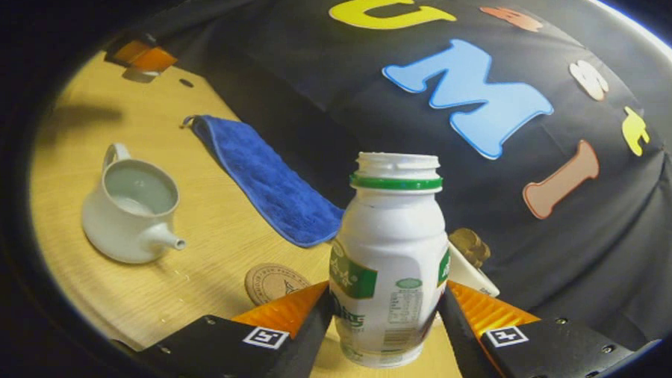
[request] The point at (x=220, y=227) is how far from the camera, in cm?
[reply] 22.4 cm, roughly.
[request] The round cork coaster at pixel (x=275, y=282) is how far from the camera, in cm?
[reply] 21.5 cm, roughly.
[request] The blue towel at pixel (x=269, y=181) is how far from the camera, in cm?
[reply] 35.0 cm, roughly.
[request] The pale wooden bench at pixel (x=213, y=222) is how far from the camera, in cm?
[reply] 21.9 cm, roughly.
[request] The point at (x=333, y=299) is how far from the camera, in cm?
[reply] 11.8 cm, roughly.
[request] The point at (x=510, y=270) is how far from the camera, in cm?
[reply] 40.4 cm, roughly.
